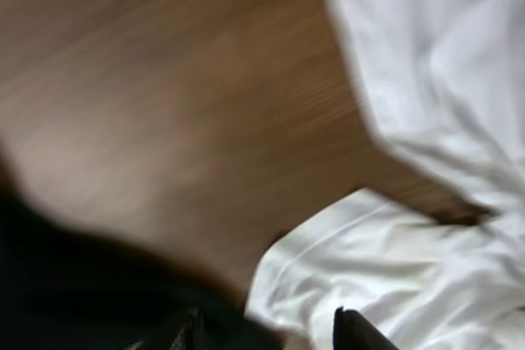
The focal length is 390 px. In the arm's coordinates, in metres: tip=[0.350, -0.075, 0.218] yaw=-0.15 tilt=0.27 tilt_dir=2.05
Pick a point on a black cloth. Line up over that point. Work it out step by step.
Black cloth: pixel (26, 299)
Spot straight below the gripper: (314, 168)
Error right in the image ≈ -0.265 m
Error up in the image ≈ -0.132 m
Image right, in the arm's axes = (cos(yaw), sin(yaw)) = (cos(-0.15), sin(-0.15)) = (0.989, -0.149)
Image up, in the arm's axes = (-sin(yaw), cos(yaw)) = (0.149, 0.989)
Move = error right × image right + error up × image up = -0.265 × (0.989, -0.149) + (-0.132) × (0.149, 0.989) = (-0.282, -0.091) m
Target = tip + move = (0.350, -0.075) + (-0.282, -0.091) = (0.068, -0.166) m
Distance to move = √((-0.282)² + (-0.091)²) = 0.296 m
Lined up before the move (within 0.02 m)? 0.296 ≥ 0.02, so no
